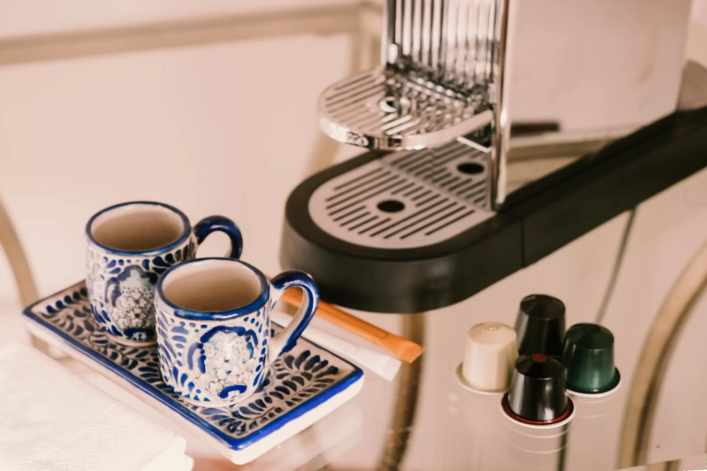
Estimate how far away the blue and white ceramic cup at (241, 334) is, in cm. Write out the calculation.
Opposite edges: (154, 304), (318, 304)
True span ≈ 8.1 cm
Span in pixels = 318 - 154 = 164 px
Focal length ≈ 1990 px
Distance from the camera = focal length · true span / span in pixels = 1990 · 8.1 / 164 = 98.3 cm
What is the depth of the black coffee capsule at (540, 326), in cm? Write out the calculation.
Opposite edges: (540, 293), (540, 353)
True span ≈ 3.1 cm
Span in pixels = 353 - 293 = 60 px
Distance from the camera = focal length · true span / span in pixels = 1990 · 3.1 / 60 = 102.8 cm
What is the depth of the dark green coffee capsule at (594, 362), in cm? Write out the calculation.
Opposite edges: (590, 323), (590, 393)
True span ≈ 3.6 cm
Span in pixels = 393 - 323 = 70 px
Distance from the camera = focal length · true span / span in pixels = 1990 · 3.6 / 70 = 102.3 cm
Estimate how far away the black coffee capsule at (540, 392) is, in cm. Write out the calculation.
Opposite edges: (538, 353), (538, 424)
True span ≈ 3.5 cm
Span in pixels = 424 - 353 = 71 px
Distance from the camera = focal length · true span / span in pixels = 1990 · 3.5 / 71 = 98.1 cm
